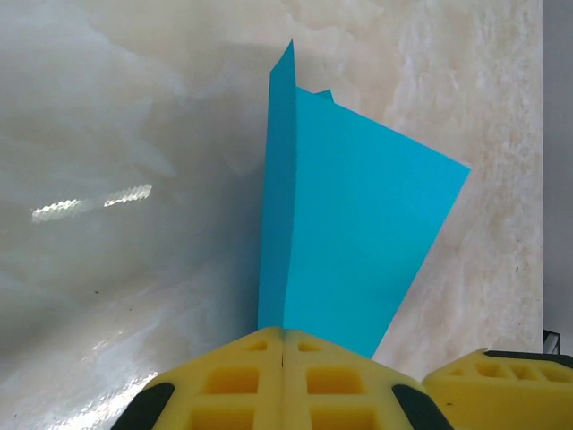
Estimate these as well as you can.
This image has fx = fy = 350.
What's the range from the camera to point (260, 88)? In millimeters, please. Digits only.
139
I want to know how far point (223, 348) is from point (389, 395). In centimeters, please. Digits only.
3.6
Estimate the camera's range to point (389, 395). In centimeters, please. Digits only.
6.0
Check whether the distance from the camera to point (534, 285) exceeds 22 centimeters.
Yes
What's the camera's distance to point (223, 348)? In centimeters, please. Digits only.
7.8
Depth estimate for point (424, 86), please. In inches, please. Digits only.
8.8
